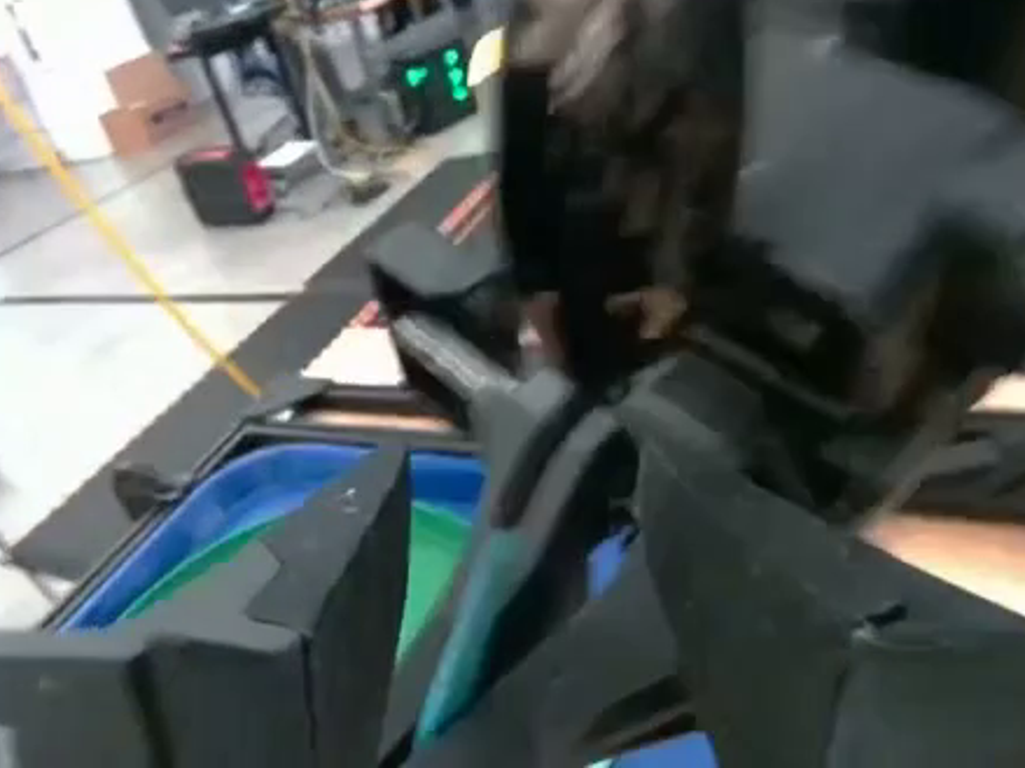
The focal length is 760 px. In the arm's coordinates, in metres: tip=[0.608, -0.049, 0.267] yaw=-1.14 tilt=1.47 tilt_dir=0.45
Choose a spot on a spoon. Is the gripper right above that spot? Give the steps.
Spoon: at (489, 605)
Where the gripper would land: (577, 685)
Gap right in the picture ≈ -0.012 m
Gap up in the picture ≈ 0.007 m
Picture right, in the arm's axes = (cos(yaw), sin(yaw)) = (cos(-1.14), sin(-1.14)) = (0.418, -0.909)
Picture up, in the arm's axes = (-sin(yaw), cos(yaw)) = (0.909, 0.418)
Move = gap right × picture right + gap up × picture up = -0.012 × (0.418, -0.909) + 0.007 × (0.909, 0.418) = (0.001, 0.014) m
Target = tip + move = (0.608, -0.049) + (0.001, 0.014) = (0.609, -0.035) m
Distance to move = √(0.001² + 0.014²) = 0.014 m
Lined up (within 0.02 m)? 0.014 < 0.02, so yes
